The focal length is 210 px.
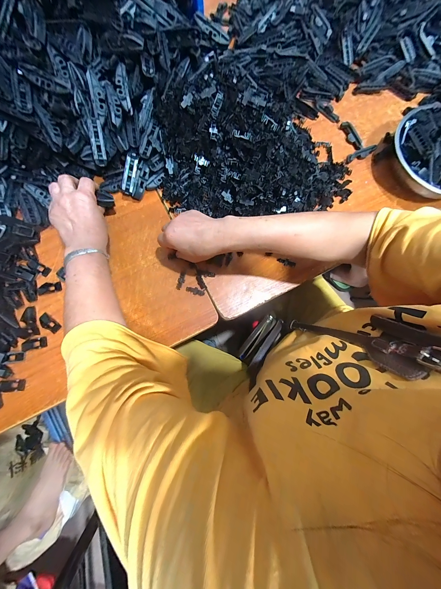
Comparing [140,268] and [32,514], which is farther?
[32,514]

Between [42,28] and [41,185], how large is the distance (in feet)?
0.745

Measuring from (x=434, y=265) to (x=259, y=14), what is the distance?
705 mm

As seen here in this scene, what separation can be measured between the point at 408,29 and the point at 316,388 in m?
0.831

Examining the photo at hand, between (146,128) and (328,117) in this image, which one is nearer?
(146,128)

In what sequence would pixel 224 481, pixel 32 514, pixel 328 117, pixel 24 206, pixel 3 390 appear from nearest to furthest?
pixel 224 481 < pixel 3 390 < pixel 24 206 < pixel 328 117 < pixel 32 514

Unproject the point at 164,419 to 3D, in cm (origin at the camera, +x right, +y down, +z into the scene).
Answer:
(-4.6, 10.3, 17.4)

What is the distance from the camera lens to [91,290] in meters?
0.289

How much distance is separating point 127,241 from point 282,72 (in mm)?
506

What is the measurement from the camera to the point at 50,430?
25.33 inches

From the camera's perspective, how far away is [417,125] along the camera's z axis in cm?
40.7

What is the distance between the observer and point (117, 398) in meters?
0.190

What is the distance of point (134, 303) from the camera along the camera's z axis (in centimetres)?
39.6

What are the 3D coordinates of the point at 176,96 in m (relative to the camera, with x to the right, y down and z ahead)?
(-0.076, -0.344, 0.366)

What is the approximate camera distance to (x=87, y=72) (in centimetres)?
34.4

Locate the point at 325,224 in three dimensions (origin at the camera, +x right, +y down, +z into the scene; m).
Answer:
(0.147, -0.098, 0.294)

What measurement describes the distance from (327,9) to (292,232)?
643 mm

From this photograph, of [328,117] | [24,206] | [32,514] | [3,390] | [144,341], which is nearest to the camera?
[144,341]

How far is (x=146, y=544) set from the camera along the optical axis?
11.9cm

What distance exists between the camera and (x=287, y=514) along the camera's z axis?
11.1 centimetres

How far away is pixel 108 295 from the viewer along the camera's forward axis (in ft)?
0.980

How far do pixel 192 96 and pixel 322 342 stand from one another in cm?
45.1
